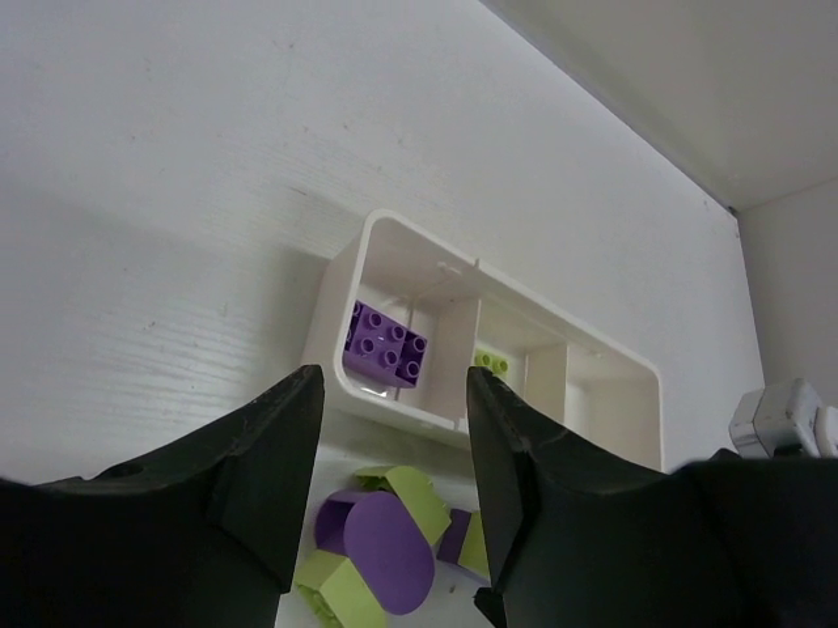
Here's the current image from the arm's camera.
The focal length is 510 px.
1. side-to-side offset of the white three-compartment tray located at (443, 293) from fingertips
1.9 cm right.
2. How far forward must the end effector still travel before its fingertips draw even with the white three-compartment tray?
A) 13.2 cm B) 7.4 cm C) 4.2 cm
A
